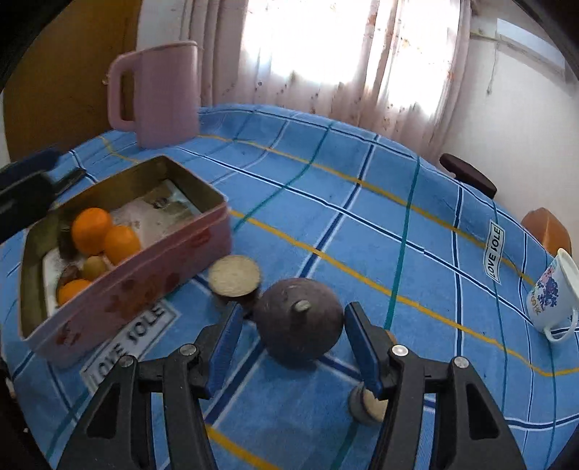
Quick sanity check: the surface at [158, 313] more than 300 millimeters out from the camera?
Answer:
no
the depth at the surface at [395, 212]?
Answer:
26.0 centimeters
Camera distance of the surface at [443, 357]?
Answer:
13.0 centimeters
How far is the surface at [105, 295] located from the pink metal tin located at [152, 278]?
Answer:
3.7 centimeters
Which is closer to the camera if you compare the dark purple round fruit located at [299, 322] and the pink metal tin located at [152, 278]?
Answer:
the dark purple round fruit
